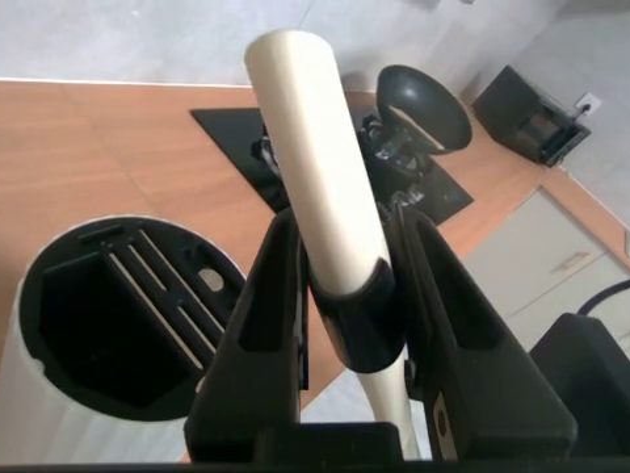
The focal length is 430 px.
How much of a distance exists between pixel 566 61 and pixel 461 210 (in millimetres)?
1159

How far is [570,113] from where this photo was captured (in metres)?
1.736

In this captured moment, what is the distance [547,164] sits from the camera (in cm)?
173.0

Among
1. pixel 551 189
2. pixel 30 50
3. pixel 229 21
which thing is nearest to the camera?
pixel 30 50

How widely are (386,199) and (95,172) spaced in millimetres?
514

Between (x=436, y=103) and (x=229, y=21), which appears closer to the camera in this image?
(x=229, y=21)

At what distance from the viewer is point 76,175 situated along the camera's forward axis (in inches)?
20.82

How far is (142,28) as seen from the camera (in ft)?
1.993

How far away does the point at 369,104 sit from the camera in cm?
110.6

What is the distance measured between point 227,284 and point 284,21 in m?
0.620

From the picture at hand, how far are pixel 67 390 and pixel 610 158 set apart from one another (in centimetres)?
203.0

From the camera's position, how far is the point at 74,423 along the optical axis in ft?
0.646

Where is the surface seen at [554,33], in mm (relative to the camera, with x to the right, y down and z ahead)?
(964, -817, 1718)

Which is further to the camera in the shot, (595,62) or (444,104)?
(595,62)

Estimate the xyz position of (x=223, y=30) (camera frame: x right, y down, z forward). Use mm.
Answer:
(-149, -333, 699)

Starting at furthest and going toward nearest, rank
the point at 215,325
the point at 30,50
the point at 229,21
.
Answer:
the point at 229,21 → the point at 30,50 → the point at 215,325

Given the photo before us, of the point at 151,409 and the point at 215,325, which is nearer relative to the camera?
the point at 151,409

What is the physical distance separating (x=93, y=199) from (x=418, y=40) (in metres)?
0.927

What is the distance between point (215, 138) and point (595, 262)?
152.2 cm

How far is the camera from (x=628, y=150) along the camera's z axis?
5.463ft

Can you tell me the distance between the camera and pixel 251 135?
754 millimetres

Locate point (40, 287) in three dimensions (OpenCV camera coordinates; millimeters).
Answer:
(-143, 26, 222)

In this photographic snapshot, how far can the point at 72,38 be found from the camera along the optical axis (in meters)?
0.558
